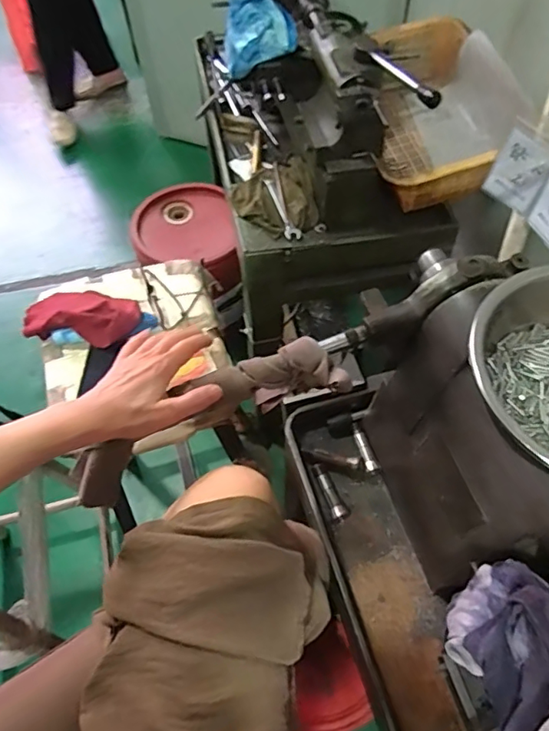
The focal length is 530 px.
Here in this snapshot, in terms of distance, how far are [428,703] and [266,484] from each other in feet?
1.031

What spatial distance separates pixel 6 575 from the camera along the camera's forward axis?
1.318 m

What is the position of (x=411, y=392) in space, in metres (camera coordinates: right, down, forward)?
(0.146, 0.029, 0.552)

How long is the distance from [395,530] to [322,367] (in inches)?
10.70

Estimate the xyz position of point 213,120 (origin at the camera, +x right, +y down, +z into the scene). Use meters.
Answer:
(-0.122, -0.501, 1.093)

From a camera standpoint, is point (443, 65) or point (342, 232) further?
point (443, 65)

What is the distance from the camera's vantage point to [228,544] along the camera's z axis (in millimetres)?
386

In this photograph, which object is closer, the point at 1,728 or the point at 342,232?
the point at 1,728

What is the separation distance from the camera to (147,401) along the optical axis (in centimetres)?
44.7

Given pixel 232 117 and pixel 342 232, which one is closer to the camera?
pixel 342 232

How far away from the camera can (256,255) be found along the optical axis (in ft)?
2.856

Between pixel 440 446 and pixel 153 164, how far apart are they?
207.6 centimetres

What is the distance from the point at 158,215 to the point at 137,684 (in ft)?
4.215

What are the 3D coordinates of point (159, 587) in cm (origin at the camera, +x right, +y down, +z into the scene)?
(-8.3, 16.1, 38.3)

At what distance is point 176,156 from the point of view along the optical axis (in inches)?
88.94

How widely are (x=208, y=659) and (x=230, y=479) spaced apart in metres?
0.129

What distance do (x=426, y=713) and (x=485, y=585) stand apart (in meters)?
0.214

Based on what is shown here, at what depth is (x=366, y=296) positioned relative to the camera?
579 mm

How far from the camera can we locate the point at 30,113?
245.3 centimetres

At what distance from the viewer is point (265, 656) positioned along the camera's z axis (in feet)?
1.212

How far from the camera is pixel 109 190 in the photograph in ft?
7.261

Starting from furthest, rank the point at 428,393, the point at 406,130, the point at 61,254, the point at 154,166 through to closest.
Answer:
1. the point at 154,166
2. the point at 61,254
3. the point at 406,130
4. the point at 428,393

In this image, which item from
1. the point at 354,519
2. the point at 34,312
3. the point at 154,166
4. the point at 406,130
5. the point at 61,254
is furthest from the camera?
the point at 154,166
